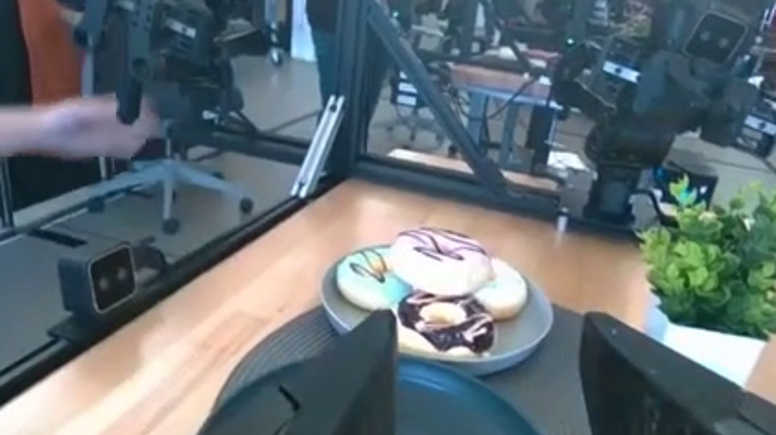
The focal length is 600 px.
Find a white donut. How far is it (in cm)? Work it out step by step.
Pixel: (439, 260)
Edge pixels: (389, 262), (489, 262)
Size in pixels = 489 - 389 = 100 px
Actual size ~ 8.0 cm
Distance from the camera = focal length * actual size / size in pixels = 600 * 8.0 / 100 = 48.0 cm
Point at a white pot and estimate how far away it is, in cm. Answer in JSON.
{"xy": [727, 352], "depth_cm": 40.9}
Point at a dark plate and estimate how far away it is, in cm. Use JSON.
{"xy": [456, 417], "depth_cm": 38.0}
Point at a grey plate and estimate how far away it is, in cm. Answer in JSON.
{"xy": [522, 332], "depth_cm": 48.8}
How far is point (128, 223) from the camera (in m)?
2.800
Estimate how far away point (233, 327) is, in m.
0.466
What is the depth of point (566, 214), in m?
0.760
